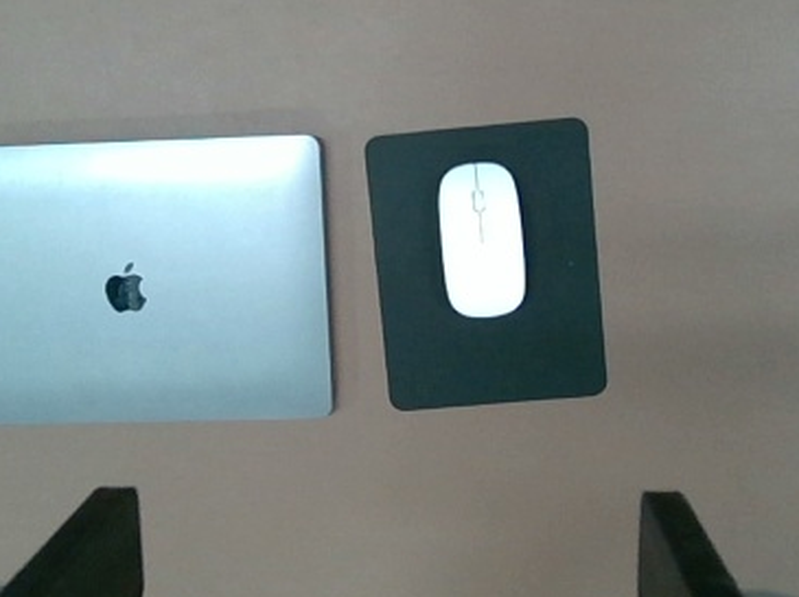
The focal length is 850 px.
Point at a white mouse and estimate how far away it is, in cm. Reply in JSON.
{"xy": [482, 221], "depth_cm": 61.2}
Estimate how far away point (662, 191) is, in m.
0.625
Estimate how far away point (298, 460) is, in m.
0.647
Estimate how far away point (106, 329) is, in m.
0.633
